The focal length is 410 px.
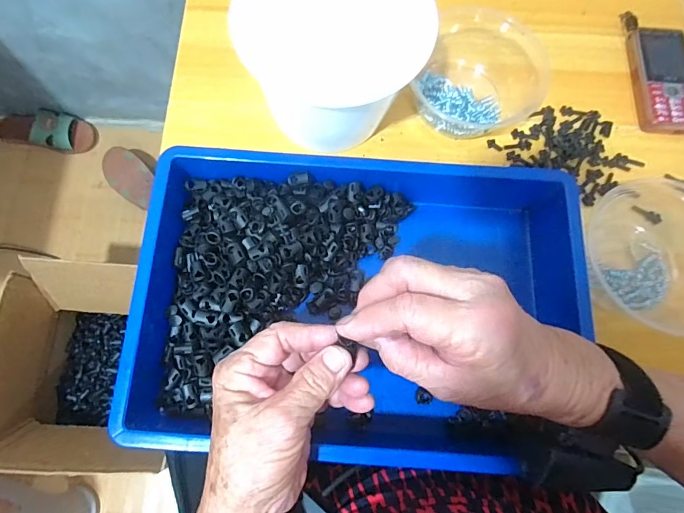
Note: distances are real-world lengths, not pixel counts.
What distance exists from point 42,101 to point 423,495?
43.63 inches

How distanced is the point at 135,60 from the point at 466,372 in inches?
33.28

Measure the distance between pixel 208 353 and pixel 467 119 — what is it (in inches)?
13.24

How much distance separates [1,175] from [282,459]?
109.1 centimetres

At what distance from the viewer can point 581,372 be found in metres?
0.252

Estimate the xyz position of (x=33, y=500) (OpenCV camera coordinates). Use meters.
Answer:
(-0.583, 0.460, 0.741)

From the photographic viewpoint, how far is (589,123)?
467 mm

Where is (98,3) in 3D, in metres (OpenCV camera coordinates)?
(-0.405, -0.421, 0.660)

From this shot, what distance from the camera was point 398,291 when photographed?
9.52 inches

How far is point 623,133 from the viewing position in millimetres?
466

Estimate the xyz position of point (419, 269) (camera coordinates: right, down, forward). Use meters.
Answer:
(0.043, 0.007, 0.235)

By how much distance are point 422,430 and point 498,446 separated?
0.061 meters

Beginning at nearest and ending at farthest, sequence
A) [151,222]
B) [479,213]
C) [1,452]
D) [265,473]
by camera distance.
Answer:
[265,473]
[151,222]
[479,213]
[1,452]

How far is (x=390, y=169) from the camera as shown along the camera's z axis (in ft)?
1.254

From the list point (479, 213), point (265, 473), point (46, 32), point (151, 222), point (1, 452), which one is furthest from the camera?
point (46, 32)

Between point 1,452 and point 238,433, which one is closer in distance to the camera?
point 238,433

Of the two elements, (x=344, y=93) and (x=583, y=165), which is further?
(x=583, y=165)

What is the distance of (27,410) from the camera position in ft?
2.243

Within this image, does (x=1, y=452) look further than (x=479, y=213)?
Yes

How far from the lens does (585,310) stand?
347 mm

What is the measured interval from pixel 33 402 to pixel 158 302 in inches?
21.89

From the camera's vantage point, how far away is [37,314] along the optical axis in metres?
0.684

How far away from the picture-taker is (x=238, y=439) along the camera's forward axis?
23.1cm
